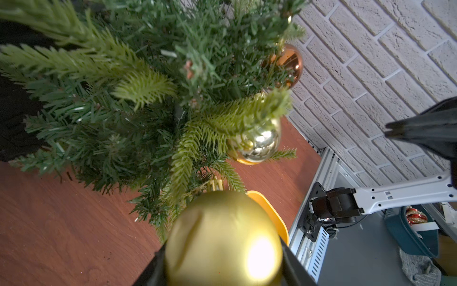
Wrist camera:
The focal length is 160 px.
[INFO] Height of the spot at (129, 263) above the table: 0.0 cm
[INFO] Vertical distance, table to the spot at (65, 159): 24.4 cm
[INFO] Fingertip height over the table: 31.1 cm
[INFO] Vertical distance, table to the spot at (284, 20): 38.1 cm
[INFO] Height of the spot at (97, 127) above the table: 23.7 cm
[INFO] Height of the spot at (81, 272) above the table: 0.0 cm
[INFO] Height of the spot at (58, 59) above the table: 32.1 cm
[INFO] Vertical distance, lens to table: 40.9 cm
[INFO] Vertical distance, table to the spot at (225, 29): 35.7 cm
